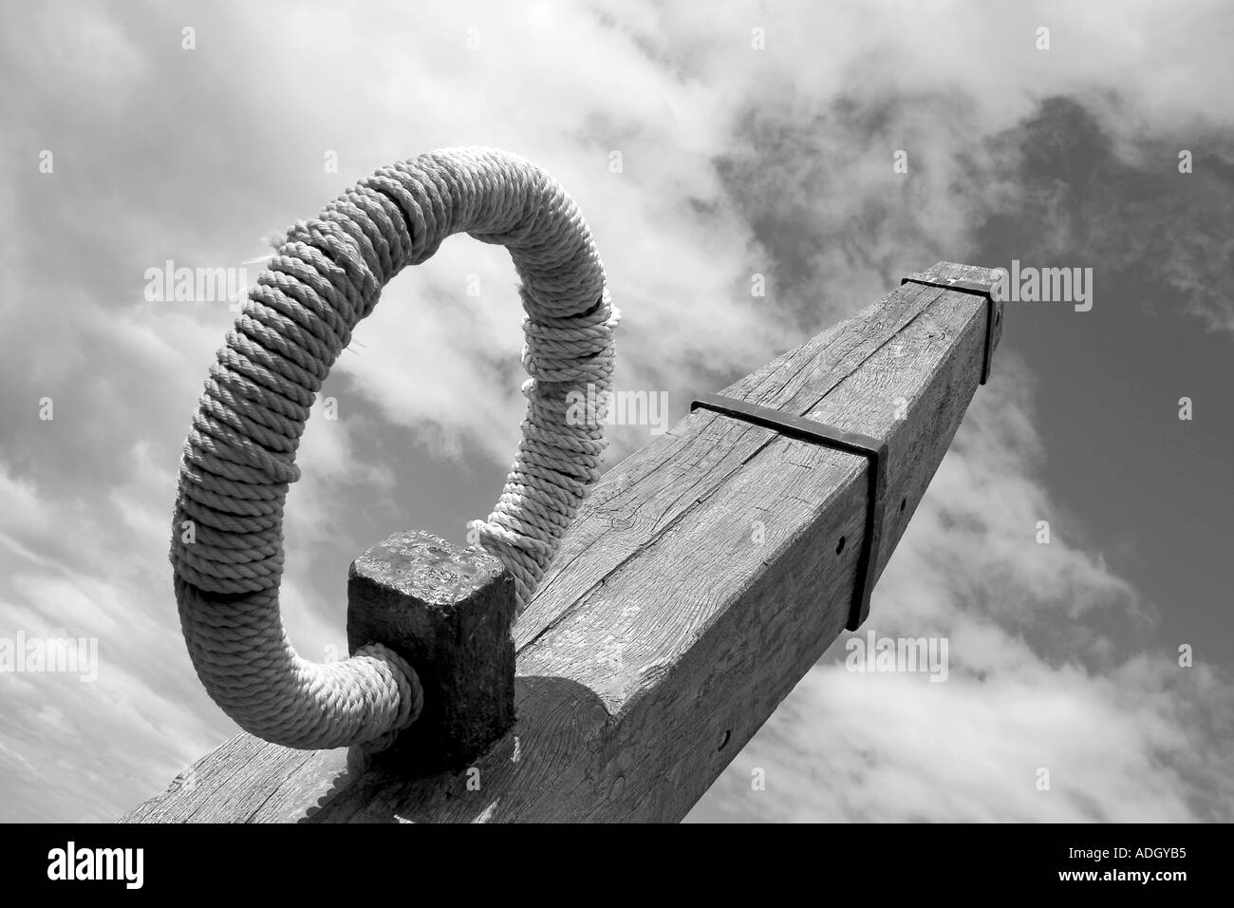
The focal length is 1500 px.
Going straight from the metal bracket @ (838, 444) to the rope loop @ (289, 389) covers 3 feet.
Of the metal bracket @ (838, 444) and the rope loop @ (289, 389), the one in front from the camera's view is the rope loop.
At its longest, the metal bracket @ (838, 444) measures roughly 1 foot.
